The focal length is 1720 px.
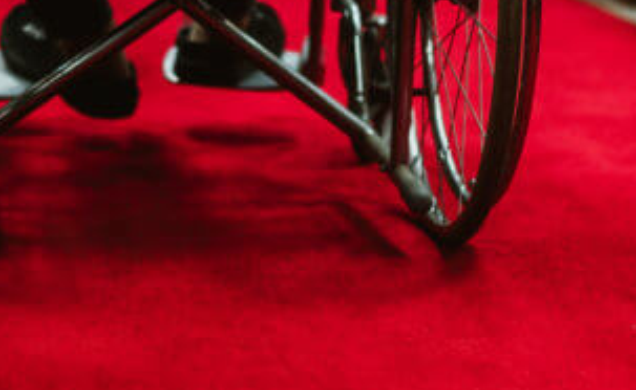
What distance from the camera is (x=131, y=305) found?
63.2 inches

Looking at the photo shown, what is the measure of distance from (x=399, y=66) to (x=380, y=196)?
0.24 metres

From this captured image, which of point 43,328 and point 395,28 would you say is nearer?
point 43,328

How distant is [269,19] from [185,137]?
0.23 metres

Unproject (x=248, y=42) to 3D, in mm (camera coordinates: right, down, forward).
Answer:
(-77, -170, 1919)

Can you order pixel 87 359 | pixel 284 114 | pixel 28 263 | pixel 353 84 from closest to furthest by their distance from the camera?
pixel 87 359, pixel 28 263, pixel 353 84, pixel 284 114

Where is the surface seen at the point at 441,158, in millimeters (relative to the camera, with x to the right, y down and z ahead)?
(142, -42, 1976)

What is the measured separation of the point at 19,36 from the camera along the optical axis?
94.8 inches

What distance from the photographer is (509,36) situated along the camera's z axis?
5.28ft

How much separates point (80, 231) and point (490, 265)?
0.44m

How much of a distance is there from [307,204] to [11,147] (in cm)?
46

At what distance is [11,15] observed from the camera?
2452mm

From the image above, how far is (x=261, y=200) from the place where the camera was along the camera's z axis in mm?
2036

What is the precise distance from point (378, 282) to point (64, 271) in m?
0.31

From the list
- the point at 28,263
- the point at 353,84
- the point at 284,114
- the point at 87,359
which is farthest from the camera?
the point at 284,114

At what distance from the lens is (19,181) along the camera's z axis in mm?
2077

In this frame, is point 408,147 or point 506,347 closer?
point 506,347

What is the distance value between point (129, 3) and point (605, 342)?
2.24 m

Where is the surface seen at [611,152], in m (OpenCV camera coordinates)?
(0.41, -0.06, 2.39)

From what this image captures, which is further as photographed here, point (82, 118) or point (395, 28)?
point (82, 118)

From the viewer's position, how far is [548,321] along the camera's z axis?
5.27 ft

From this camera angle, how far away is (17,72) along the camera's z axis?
2425 mm

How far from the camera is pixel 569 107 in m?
2.73
